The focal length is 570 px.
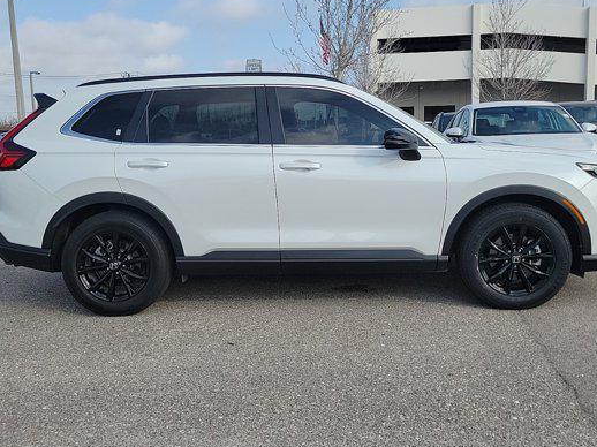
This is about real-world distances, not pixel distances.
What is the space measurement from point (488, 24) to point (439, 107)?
8090mm

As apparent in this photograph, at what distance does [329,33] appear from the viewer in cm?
1314

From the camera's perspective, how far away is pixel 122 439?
9.22 ft

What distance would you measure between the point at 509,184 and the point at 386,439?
231 centimetres

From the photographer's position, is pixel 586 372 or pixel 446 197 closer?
pixel 586 372

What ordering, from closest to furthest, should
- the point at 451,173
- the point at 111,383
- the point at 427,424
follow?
the point at 427,424
the point at 111,383
the point at 451,173

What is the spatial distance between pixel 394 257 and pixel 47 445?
2595 millimetres

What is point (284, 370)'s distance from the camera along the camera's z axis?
11.5 ft

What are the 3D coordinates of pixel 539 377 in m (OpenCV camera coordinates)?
(1.39, 0.89, 3.29)

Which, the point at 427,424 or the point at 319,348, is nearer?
the point at 427,424

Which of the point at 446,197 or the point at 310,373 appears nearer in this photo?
the point at 310,373

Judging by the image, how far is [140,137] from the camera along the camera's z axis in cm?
442

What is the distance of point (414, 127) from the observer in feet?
14.3

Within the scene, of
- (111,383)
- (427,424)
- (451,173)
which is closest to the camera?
(427,424)

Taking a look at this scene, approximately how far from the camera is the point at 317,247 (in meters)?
4.33

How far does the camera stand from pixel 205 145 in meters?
4.36

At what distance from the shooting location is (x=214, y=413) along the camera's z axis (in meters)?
3.03

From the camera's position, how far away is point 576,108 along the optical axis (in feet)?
49.9

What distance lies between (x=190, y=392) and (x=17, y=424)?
2.86 ft

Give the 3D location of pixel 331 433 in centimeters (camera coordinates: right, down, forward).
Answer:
(16, 101, 279)

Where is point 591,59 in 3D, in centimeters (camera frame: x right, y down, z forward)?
(2123, -1189, 4044)

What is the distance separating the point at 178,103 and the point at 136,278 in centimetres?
140

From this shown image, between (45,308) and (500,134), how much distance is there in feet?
22.4
